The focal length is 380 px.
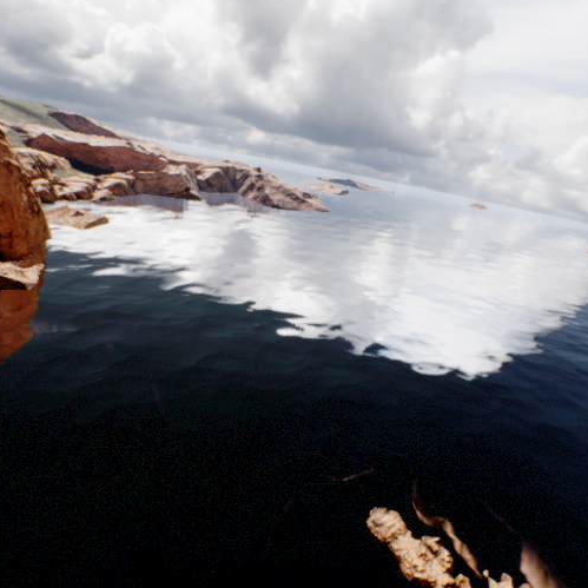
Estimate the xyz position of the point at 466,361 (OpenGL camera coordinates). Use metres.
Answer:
(22.29, -8.80, -48.28)

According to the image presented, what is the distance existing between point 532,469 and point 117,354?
1536 inches

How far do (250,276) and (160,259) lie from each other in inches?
610

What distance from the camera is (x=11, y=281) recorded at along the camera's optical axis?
45197mm

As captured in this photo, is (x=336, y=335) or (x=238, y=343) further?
(x=336, y=335)

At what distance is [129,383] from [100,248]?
4035 centimetres

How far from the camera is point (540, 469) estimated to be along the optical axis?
31.1 meters

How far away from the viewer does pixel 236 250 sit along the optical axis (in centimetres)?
7815

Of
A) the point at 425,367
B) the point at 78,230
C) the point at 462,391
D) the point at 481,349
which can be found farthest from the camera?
the point at 78,230

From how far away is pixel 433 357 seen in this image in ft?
156

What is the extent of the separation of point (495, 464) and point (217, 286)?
4218 cm

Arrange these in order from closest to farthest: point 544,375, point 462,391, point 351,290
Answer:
point 462,391 < point 544,375 < point 351,290

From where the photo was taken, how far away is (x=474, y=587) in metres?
20.6

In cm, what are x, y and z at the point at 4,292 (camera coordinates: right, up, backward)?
(-3403, 2, -4439)

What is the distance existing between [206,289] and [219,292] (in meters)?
2.10

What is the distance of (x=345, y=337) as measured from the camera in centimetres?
4879

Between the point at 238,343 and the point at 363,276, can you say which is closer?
the point at 238,343

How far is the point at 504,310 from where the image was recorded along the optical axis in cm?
7139

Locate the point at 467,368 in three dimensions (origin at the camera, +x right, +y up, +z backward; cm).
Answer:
(2159, -934, -4638)

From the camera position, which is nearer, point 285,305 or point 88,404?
point 88,404

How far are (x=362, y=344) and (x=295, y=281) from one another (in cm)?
2242

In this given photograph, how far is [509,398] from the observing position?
41264mm

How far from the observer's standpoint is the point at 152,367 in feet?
117
